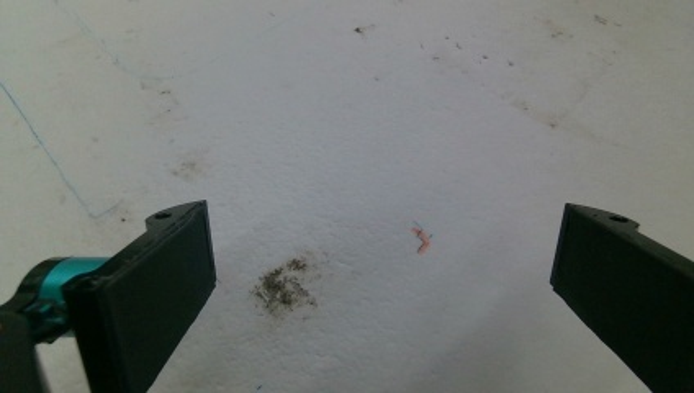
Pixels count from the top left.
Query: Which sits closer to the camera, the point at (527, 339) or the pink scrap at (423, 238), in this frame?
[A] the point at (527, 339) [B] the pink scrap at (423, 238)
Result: A
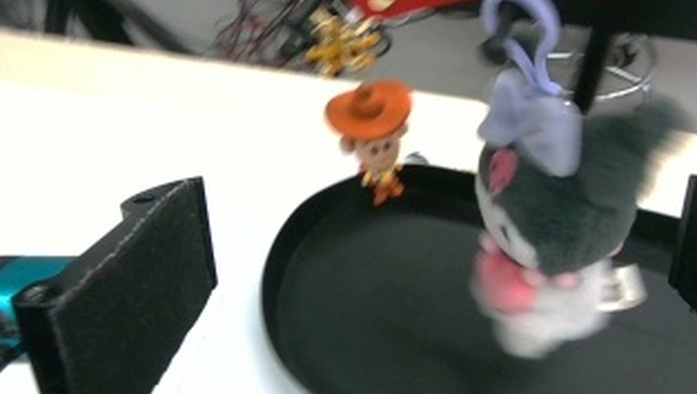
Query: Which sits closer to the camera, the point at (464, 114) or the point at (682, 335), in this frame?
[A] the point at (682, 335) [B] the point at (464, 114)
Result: A
